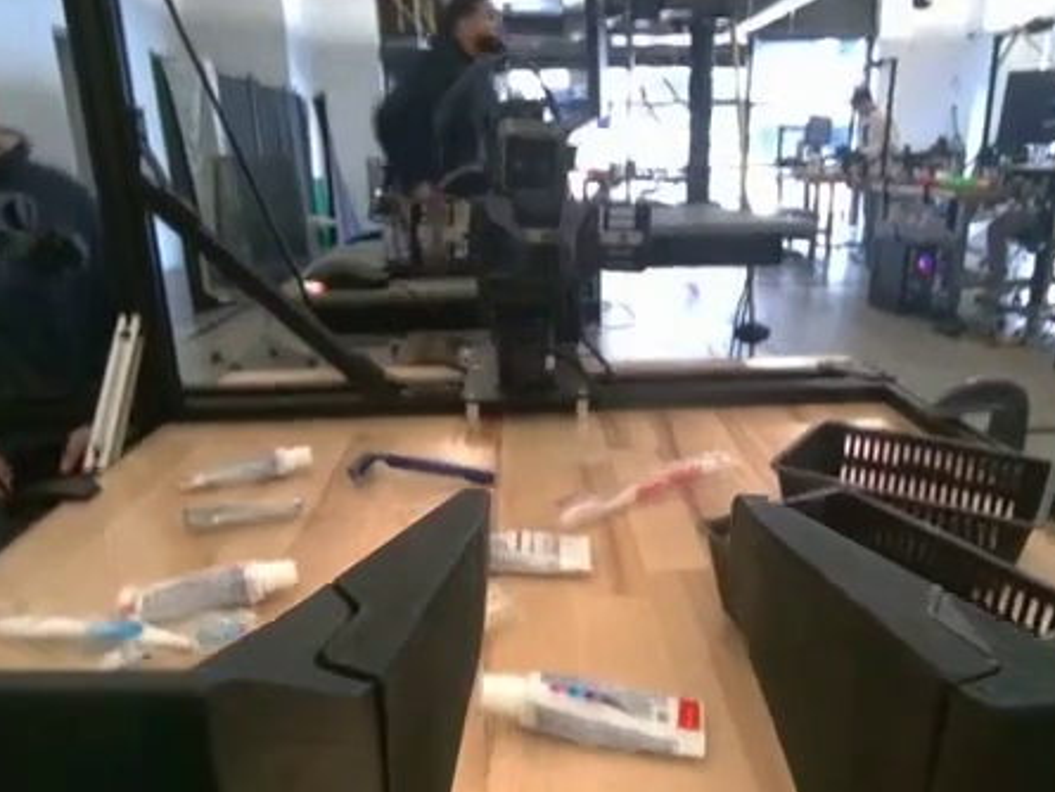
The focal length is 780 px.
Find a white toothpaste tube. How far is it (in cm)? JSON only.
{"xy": [593, 714], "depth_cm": 33.7}
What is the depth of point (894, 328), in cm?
438.4
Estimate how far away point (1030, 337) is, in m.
4.116
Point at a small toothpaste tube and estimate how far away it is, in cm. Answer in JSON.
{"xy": [231, 586], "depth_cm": 44.2}
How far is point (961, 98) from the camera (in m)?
4.437
